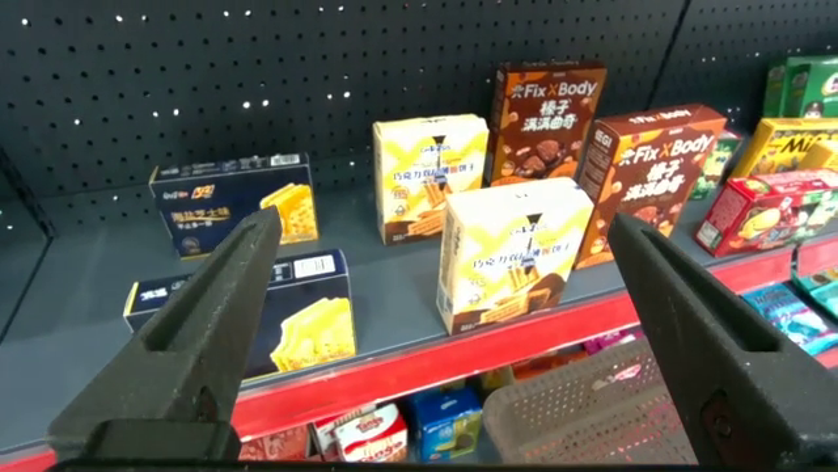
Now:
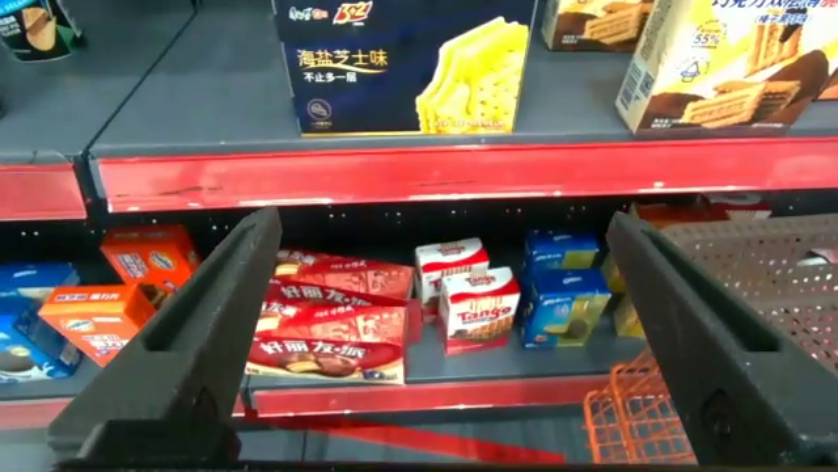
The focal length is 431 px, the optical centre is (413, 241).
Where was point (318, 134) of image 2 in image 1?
hidden
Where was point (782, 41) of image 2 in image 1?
[526, 274]
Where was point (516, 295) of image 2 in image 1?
[403, 431]
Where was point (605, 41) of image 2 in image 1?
[426, 234]
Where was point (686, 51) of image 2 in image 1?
[467, 290]
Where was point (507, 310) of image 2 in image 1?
[399, 444]
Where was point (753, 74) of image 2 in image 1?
[517, 291]
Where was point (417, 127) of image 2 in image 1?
[276, 369]
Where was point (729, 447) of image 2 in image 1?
on the gripper
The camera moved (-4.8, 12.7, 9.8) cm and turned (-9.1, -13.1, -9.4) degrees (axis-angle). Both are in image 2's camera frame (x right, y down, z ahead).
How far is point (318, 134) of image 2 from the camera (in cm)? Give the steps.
Match in image 1: hidden, so can't triangulate
Depth: about 33.0 cm
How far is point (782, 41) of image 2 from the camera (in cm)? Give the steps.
Match in image 1: (526, 274)
Lens distortion: too large to triangulate
Depth: about 27.7 cm
